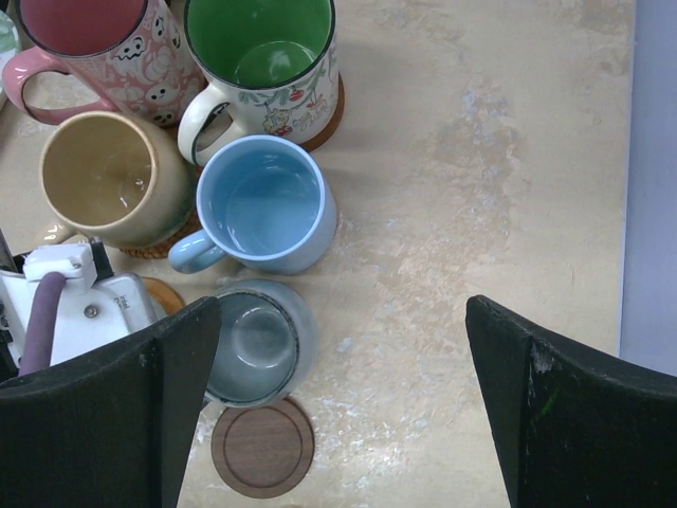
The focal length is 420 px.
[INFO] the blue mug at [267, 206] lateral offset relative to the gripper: left by 2.7 in
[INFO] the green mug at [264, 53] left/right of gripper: left
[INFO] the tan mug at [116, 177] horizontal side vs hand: left
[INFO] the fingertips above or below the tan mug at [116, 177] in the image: below
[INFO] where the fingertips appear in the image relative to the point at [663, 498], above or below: above
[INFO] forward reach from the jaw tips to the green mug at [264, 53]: 11.6 in
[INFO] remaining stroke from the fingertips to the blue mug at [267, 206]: 7.4 in
